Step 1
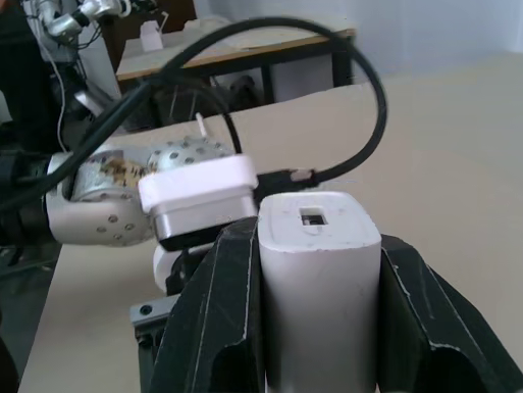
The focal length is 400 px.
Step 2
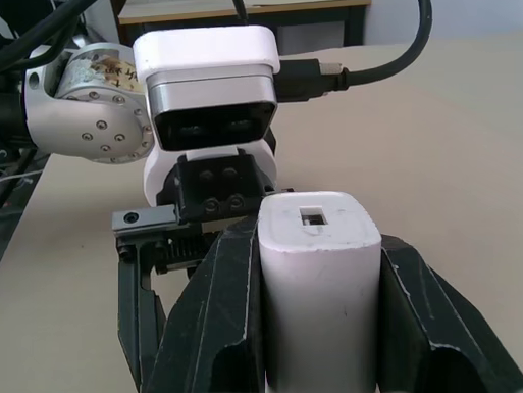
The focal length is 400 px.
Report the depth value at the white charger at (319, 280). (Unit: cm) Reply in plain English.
The camera is 7 centimetres from the white charger at (319, 280).
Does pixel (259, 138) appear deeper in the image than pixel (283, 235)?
yes
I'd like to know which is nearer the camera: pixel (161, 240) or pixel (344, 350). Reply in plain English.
It's pixel (344, 350).
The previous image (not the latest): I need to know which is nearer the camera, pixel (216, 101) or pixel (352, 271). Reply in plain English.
Going with pixel (352, 271).
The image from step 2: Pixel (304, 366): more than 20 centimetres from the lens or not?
no
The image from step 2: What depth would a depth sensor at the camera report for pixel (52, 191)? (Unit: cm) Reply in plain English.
Estimated at 32 centimetres.
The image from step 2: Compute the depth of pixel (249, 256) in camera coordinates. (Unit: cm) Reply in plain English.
Pixel (249, 256) sits about 7 centimetres away.
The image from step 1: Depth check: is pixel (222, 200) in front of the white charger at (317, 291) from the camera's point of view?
no
